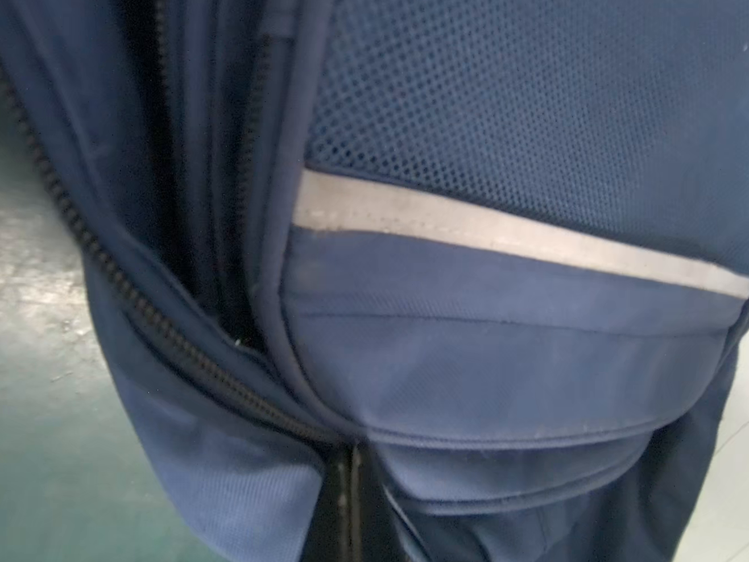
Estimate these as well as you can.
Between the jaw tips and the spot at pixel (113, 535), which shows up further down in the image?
the spot at pixel (113, 535)
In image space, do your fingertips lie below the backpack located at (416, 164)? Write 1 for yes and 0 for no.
1
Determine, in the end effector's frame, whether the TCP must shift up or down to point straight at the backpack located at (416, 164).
up
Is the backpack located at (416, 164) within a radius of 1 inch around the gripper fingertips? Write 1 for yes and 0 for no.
0
